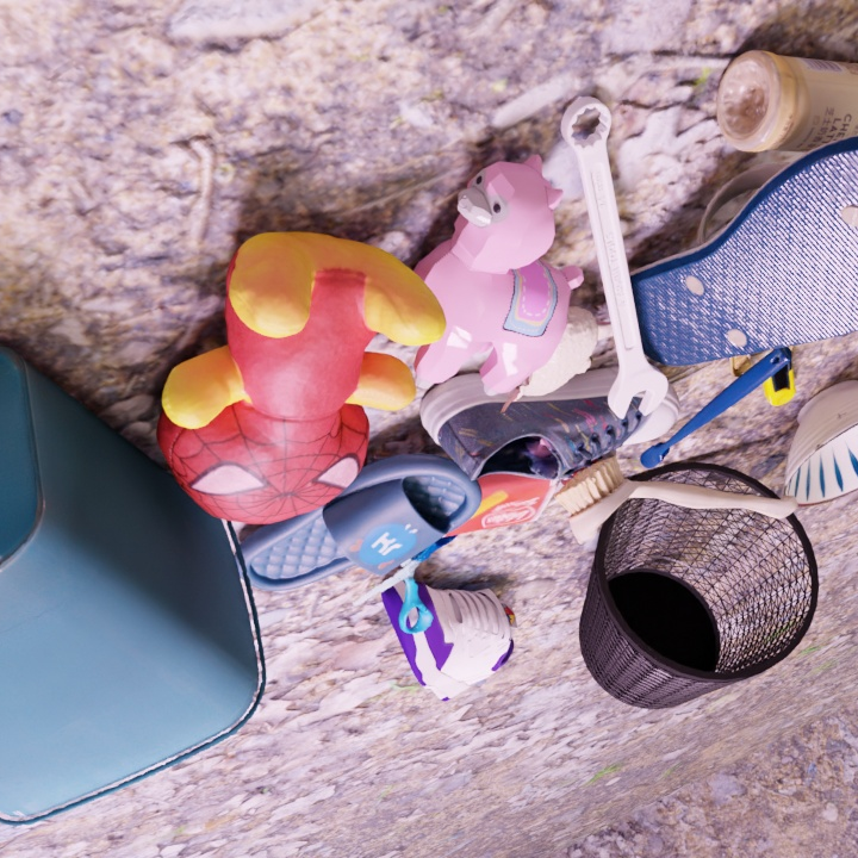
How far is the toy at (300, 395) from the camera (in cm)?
65.1
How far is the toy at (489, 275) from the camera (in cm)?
67.2
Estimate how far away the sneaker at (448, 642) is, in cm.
110.4
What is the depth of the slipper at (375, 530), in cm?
85.4
